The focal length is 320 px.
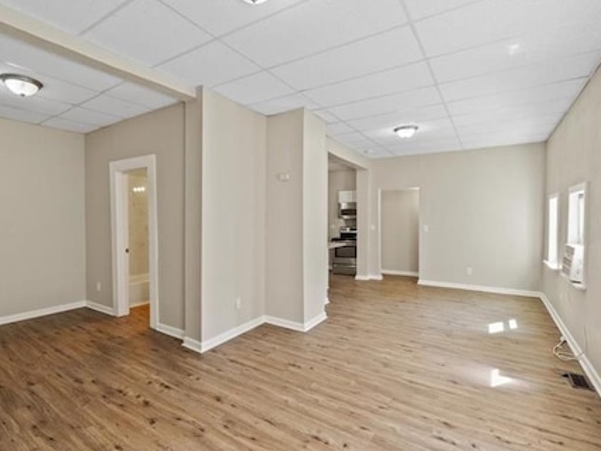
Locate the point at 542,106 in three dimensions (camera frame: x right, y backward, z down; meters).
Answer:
(2.76, -4.09, -1.37)

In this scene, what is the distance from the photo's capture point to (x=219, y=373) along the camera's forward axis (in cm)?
281

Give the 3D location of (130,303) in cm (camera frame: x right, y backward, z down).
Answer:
(-272, -483, 124)

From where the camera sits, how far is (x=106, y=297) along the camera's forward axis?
4.49 m

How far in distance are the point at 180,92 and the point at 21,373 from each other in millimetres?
2984

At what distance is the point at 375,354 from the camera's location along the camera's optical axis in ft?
11.1

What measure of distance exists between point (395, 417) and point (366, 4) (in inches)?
107

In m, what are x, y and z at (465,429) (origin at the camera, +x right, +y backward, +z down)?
(1.06, -2.22, 1.34)

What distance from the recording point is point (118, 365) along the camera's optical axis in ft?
9.42

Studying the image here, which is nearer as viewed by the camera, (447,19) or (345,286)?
(447,19)

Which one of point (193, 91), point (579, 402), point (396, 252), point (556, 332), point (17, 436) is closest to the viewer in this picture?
point (17, 436)

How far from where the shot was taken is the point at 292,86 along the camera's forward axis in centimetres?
329

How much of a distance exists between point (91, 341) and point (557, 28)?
16.4ft

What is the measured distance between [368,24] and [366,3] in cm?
23

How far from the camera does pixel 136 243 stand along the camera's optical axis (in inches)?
218

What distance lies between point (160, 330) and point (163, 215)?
1405mm

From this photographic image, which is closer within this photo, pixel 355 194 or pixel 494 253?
pixel 494 253

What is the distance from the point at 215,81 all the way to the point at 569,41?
2.83m

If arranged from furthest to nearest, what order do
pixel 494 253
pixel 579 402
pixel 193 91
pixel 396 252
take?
1. pixel 396 252
2. pixel 494 253
3. pixel 193 91
4. pixel 579 402

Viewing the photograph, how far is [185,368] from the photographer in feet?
9.47

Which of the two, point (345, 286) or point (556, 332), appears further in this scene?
point (345, 286)

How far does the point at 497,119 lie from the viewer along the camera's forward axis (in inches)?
181

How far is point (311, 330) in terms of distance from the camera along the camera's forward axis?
401 cm
